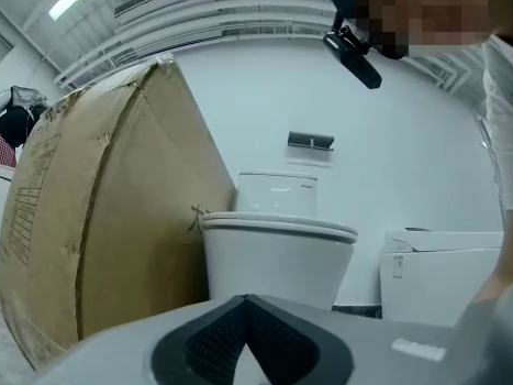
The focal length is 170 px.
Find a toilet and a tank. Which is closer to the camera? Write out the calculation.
Toilet: pixel (270, 246), depth ≈ 24.9 cm
Tank: pixel (263, 193), depth ≈ 74.1 cm
Depths: 24.9 < 74.1
Closer: toilet
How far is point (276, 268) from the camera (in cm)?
25.8
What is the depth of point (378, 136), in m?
0.973
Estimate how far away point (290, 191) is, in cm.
72.2
